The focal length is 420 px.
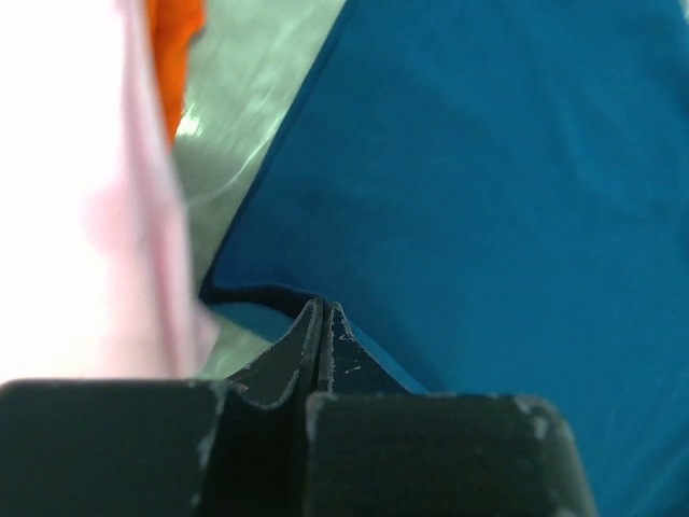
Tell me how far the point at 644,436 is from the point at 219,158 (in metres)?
0.47

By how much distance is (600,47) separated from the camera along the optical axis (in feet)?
0.94

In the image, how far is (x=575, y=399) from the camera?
0.36 meters

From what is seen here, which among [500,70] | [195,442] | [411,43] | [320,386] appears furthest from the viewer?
[500,70]

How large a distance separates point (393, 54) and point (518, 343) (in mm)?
225

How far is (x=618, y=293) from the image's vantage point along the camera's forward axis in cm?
35.1

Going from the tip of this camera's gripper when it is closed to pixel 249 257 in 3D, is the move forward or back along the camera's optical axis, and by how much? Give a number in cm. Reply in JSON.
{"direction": "forward", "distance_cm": 8.3}

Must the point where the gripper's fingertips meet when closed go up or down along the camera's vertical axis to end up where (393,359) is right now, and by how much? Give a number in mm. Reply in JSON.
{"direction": "down", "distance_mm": 48}

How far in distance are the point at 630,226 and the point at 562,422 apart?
0.38 metres

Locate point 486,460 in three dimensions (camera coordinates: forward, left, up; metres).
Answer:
(0.030, -0.010, -0.014)

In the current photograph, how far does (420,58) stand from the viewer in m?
0.24

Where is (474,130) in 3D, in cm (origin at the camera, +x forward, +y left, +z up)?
(26.6, -8.3, 8.3)

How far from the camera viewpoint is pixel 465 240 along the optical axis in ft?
0.93

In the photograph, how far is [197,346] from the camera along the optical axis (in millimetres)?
142

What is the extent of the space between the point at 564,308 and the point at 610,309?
0.06 metres

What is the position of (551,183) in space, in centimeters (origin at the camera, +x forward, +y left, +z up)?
(29.8, -14.9, 5.5)

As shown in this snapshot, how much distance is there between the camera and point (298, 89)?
222 mm

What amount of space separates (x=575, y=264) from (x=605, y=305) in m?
0.06

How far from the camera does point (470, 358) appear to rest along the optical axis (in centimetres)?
30.6

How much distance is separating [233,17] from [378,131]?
95 mm

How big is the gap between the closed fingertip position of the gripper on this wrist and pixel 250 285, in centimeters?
9.7

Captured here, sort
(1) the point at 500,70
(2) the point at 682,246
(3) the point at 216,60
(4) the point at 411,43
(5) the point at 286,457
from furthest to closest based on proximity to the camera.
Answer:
(2) the point at 682,246
(1) the point at 500,70
(4) the point at 411,43
(3) the point at 216,60
(5) the point at 286,457

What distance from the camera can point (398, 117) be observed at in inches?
9.67

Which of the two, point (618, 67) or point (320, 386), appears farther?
point (618, 67)

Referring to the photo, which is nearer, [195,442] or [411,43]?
[195,442]

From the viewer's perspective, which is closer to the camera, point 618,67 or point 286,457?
point 286,457

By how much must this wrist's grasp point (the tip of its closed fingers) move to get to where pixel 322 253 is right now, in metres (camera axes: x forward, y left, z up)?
(0.098, 0.006, 0.022)
